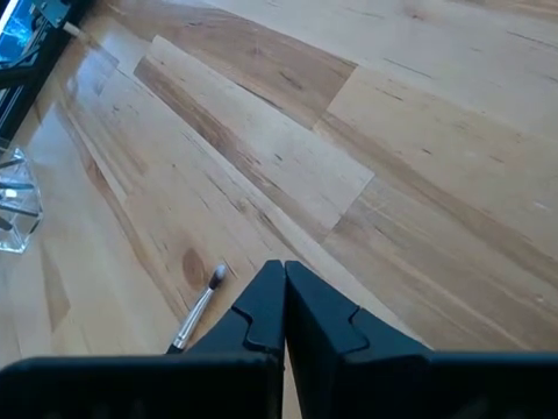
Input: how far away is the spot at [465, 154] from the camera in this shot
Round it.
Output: 7 inches
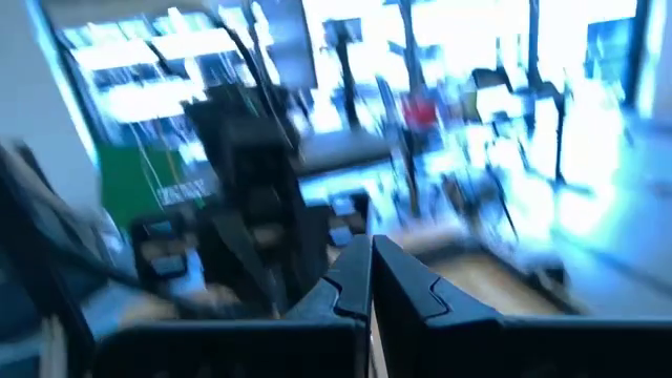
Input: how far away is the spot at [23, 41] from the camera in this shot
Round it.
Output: 98 inches
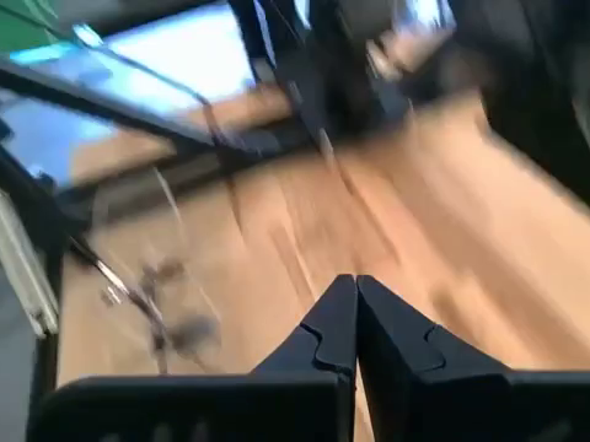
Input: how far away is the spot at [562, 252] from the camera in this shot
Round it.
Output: 13 inches
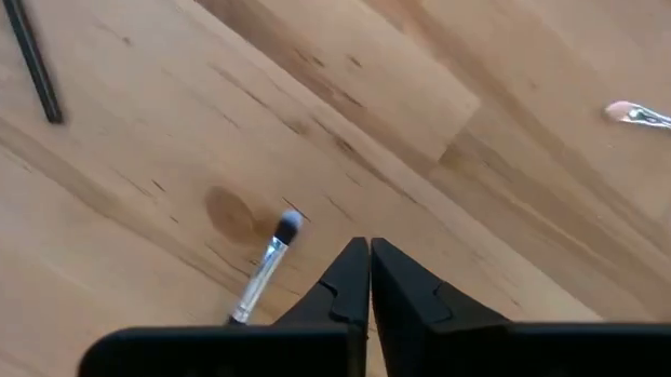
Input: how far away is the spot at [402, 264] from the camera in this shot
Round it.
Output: 3 inches
